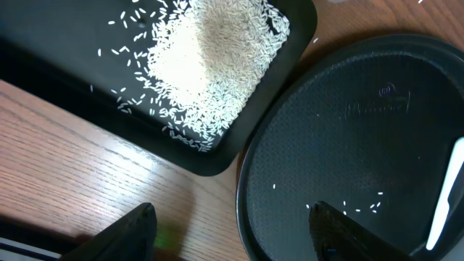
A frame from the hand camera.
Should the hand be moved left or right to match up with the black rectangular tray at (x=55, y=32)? Measured against the claw, the black rectangular tray lies left.
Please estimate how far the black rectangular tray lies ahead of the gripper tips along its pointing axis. The forward offset of the black rectangular tray from the gripper's fingertips along the gripper's pointing direction is 0.153 meters.
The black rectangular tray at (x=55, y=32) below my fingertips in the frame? No.
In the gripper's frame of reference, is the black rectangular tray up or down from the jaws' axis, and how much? In the end effector frame, the vertical misalignment between the approach axis and the black rectangular tray is 0.060 meters up.
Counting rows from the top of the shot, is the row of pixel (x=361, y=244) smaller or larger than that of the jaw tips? The row number is larger for pixel (x=361, y=244).
